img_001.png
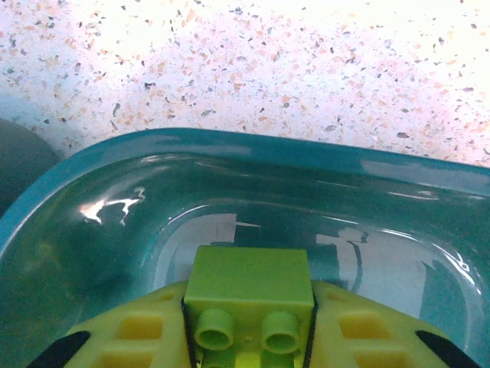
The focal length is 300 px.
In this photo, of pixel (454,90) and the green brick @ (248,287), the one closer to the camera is the green brick @ (248,287).
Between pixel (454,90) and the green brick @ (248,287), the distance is 11.3 centimetres.
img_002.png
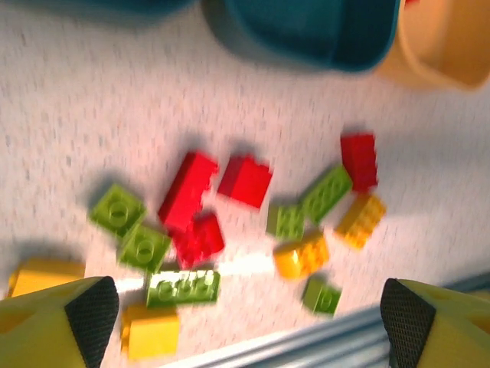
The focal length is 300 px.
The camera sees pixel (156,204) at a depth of 25.3 centimetres.
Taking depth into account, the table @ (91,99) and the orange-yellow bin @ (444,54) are 40.8 centimetres apart.
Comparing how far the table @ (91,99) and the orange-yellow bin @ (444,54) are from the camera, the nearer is the table.
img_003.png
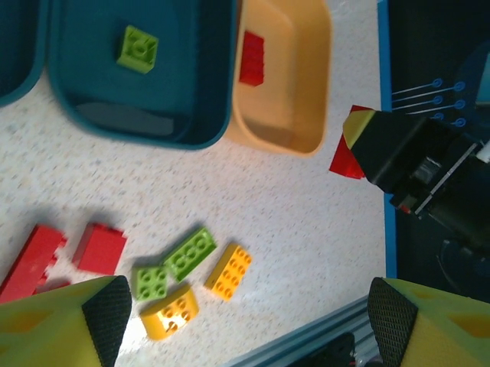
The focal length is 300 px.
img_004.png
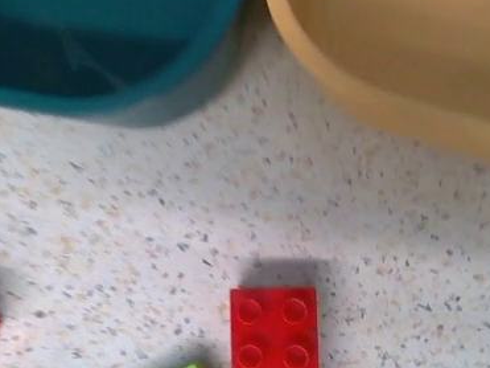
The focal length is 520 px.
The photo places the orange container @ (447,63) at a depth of 20.6 centimetres.
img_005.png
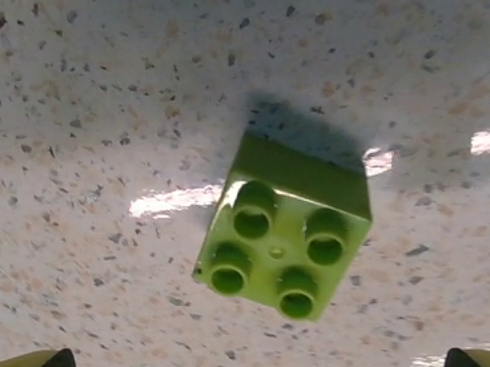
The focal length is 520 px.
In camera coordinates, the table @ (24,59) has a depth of 12.2 centimetres.
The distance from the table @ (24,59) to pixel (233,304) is 8.3 centimetres.
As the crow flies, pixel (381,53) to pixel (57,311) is 11.9 centimetres.
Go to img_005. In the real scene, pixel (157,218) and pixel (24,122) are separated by 4.1 centimetres, point to point.
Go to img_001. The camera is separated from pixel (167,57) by 13.3 centimetres.
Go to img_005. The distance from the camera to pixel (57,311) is 15.9 centimetres.
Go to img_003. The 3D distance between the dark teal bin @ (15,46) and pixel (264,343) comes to 44.6 centimetres.
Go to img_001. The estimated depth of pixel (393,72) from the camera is 12.2 centimetres.
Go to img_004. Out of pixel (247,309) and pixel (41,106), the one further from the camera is pixel (247,309).
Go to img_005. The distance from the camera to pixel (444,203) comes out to 12.3 centimetres.
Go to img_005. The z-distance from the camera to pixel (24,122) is 13.0 centimetres.
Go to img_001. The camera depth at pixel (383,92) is 12.2 centimetres.
